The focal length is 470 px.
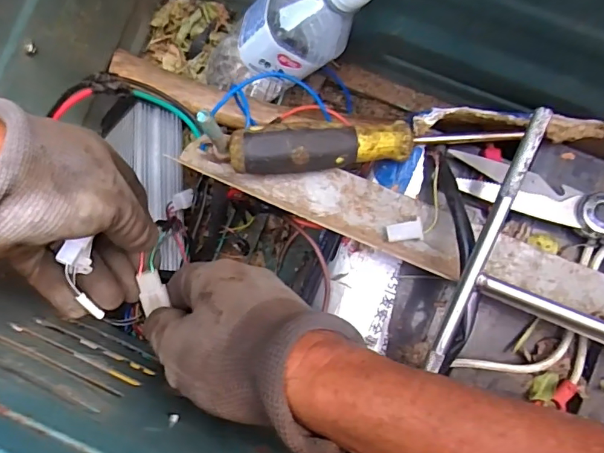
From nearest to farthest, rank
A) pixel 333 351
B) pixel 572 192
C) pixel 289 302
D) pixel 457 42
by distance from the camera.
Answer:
pixel 333 351 → pixel 289 302 → pixel 572 192 → pixel 457 42

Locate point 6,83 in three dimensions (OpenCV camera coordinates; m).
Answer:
(-0.188, -0.091, 0.296)

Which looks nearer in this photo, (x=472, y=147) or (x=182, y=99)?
(x=472, y=147)

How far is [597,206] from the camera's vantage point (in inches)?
10.61

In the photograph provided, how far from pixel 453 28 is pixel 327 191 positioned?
16.2 cm

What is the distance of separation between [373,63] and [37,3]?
27.1 cm

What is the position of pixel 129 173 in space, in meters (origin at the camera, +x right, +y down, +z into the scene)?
(-0.107, -0.033, 0.291)

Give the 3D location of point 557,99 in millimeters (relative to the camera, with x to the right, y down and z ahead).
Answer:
(197, -97, 373)

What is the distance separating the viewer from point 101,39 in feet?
1.222

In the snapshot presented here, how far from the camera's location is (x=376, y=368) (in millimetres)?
196

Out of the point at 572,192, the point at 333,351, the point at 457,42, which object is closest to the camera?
the point at 333,351

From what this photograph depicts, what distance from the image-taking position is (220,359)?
0.215 m

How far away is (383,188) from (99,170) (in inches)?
6.19

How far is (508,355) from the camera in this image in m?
0.282

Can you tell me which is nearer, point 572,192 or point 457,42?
point 572,192

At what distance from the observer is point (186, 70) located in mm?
452

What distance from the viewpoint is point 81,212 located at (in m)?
0.219

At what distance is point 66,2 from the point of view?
0.319 m

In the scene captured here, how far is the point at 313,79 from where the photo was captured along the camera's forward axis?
1.478ft

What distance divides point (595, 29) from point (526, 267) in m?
0.149

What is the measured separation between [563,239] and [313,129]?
16.5 cm

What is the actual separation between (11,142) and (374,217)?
0.190m

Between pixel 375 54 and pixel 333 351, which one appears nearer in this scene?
pixel 333 351
